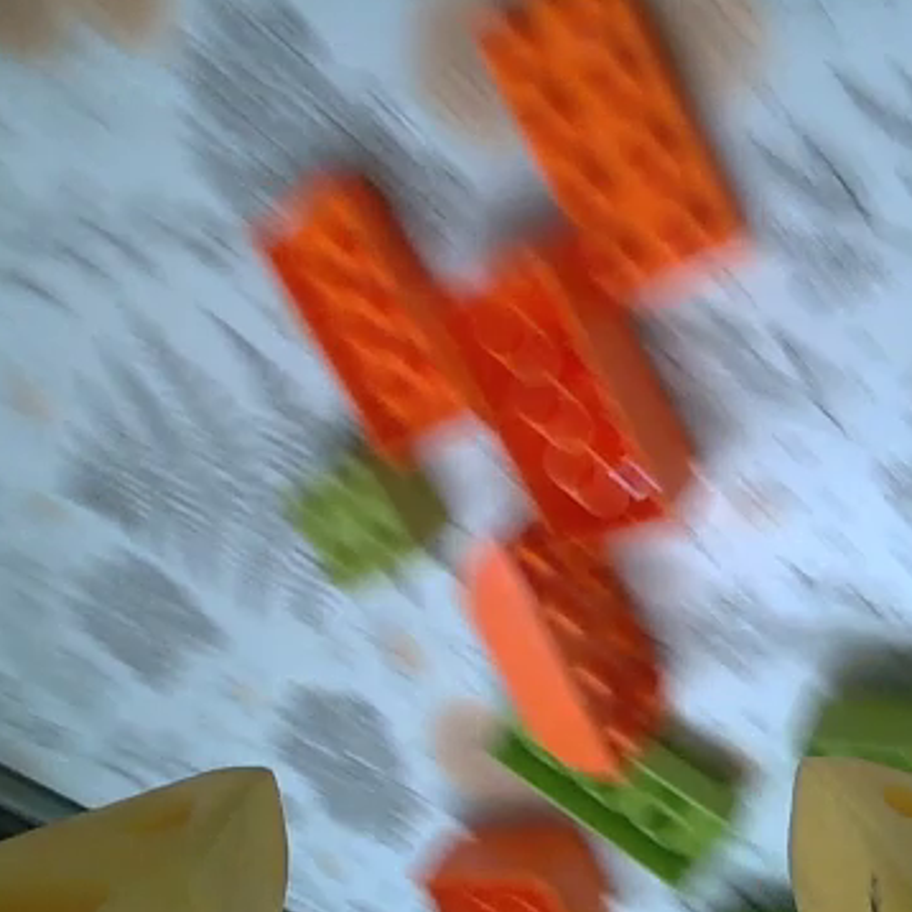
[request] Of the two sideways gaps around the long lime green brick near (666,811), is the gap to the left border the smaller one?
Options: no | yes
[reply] no
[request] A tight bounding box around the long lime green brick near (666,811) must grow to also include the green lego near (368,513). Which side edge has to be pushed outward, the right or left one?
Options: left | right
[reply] left
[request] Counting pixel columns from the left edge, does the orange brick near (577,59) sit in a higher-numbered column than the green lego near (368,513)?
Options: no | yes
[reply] yes
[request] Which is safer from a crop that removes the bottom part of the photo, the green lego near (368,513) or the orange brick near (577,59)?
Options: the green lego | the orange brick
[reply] the orange brick
